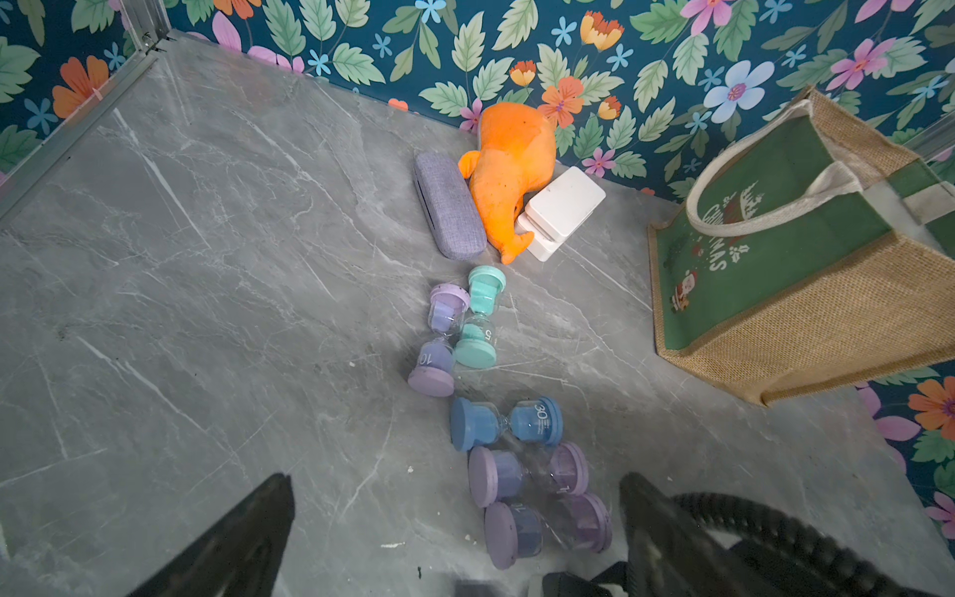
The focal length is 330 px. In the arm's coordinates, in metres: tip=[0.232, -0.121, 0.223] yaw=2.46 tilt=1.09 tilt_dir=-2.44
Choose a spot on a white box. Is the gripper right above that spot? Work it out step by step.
White box: at (564, 207)
Going straight down, the gripper lands at: (373, 520)
Error right in the image ~ 0.196 m
Error up in the image ~ 0.332 m
Image right, in the arm's axes = (cos(yaw), sin(yaw)) = (cos(2.46), sin(2.46)) = (-0.777, 0.630)
Image up, in the arm's axes = (-sin(yaw), cos(yaw)) = (-0.630, -0.777)
Move = error right * image right + error up * image up = 0.196 * (-0.777, 0.630) + 0.332 * (-0.630, -0.777) = (-0.361, -0.134) m
Target = tip + move = (0.232, -0.121) + (-0.361, -0.134) = (-0.129, -0.255) m
Distance to move = sqrt((-0.361)**2 + (-0.134)**2) = 0.385 m
Lined up (within 0.02 m)? 0.385 >= 0.02, so no
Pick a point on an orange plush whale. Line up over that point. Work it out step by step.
Orange plush whale: at (509, 165)
Going straight down, the gripper lands at: (373, 520)
Error right in the image ~ 0.112 m
Error up in the image ~ 0.360 m
Image right, in the arm's axes = (cos(yaw), sin(yaw)) = (cos(2.46), sin(2.46)) = (-0.777, 0.630)
Image up, in the arm's axes = (-sin(yaw), cos(yaw)) = (-0.630, -0.777)
Move = error right * image right + error up * image up = 0.112 * (-0.777, 0.630) + 0.360 * (-0.630, -0.777) = (-0.314, -0.209) m
Target = tip + move = (0.232, -0.121) + (-0.314, -0.209) = (-0.082, -0.330) m
Distance to move = sqrt((-0.314)**2 + (-0.209)**2) = 0.377 m
Lined up before the move (within 0.02 m)? 0.377 >= 0.02, so no
